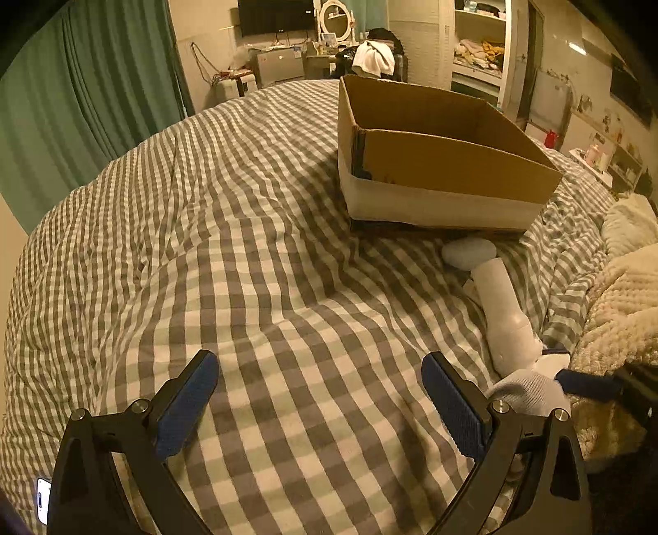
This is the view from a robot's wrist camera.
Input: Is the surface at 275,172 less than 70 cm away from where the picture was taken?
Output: yes
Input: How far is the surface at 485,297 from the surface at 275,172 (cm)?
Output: 27.9 cm
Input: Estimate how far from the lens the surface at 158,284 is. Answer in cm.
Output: 16.5 cm
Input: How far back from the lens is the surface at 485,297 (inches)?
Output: 7.0 in
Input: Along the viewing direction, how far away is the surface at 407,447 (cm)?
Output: 9.7 cm
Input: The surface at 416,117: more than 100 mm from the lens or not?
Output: yes
